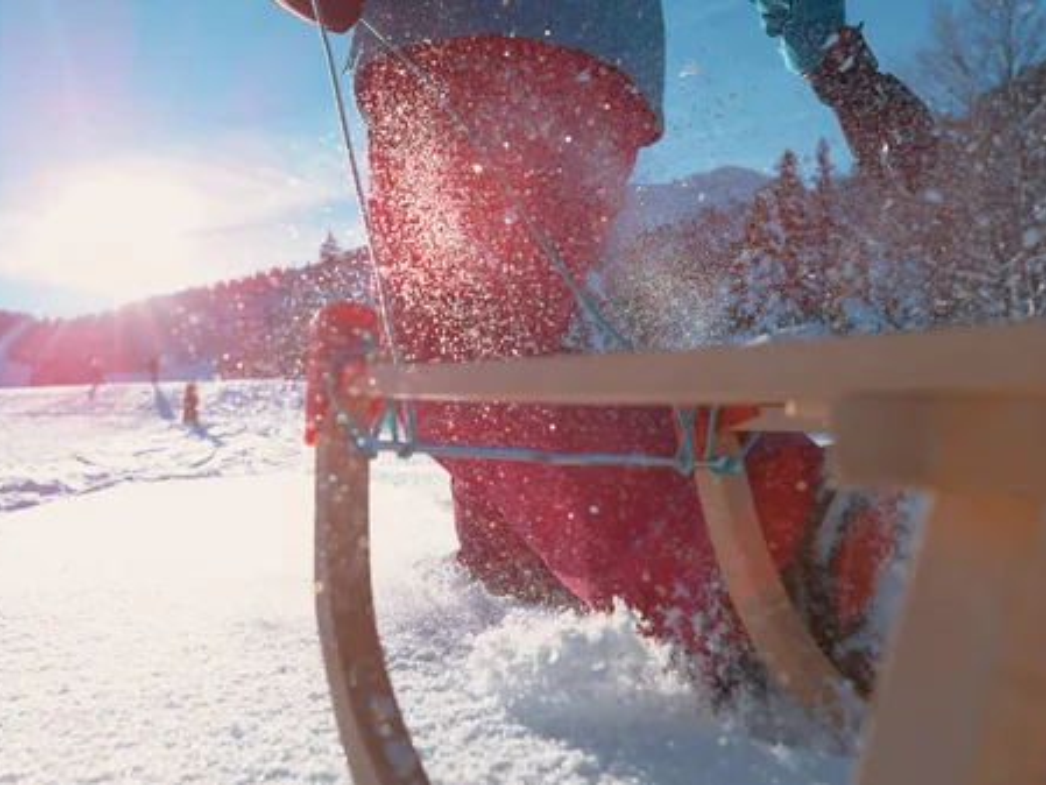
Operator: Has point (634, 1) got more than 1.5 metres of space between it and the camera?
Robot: No.
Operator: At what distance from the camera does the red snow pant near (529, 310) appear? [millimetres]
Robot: The camera is 1046 millimetres from the red snow pant near (529, 310).
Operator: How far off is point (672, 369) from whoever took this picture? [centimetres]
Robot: 38.9 centimetres.
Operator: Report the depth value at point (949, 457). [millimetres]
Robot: The depth is 334 millimetres.
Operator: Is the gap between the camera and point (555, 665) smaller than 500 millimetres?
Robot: No.
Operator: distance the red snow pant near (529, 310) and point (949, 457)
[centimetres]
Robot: roughly 73.0 centimetres
